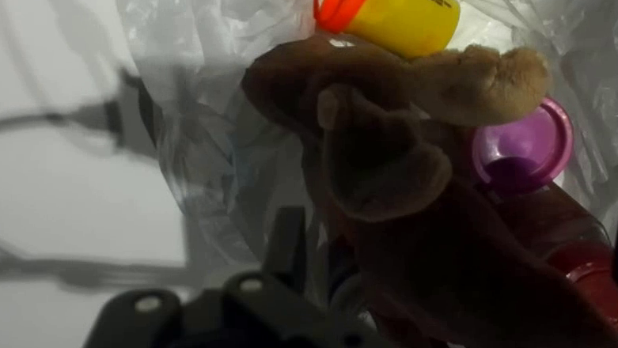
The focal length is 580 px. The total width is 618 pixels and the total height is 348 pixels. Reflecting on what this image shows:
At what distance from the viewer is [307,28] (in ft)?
0.809

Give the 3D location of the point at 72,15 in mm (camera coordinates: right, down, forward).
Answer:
(-123, -83, 311)

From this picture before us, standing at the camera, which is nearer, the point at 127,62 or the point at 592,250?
the point at 592,250

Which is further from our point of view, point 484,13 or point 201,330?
point 484,13

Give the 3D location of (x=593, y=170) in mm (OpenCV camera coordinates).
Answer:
(158, -2, 312)

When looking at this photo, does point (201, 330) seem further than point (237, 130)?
No

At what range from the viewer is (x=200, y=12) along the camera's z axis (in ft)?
0.768

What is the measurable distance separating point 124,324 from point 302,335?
3.3 centimetres

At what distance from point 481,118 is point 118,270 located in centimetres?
25.3

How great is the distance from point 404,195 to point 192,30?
4.46 inches

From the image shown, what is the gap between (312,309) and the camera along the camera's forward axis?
0.106 m

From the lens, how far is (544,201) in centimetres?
27.4

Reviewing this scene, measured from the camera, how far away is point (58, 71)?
12.67 inches

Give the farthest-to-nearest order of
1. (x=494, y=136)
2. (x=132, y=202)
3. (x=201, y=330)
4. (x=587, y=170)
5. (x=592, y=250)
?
1. (x=132, y=202)
2. (x=587, y=170)
3. (x=494, y=136)
4. (x=592, y=250)
5. (x=201, y=330)

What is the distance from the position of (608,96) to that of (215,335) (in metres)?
0.255

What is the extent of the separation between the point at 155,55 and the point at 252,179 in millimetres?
65

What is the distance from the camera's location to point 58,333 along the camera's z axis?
38.2 centimetres

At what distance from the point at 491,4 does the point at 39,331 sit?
33.2cm

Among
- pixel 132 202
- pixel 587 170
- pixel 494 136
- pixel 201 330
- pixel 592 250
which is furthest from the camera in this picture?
pixel 132 202

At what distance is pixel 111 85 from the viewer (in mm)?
324

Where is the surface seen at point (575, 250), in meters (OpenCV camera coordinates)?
(0.115, 0.033, 0.245)

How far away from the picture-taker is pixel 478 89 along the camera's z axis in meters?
0.194

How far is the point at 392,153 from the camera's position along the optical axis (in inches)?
7.53
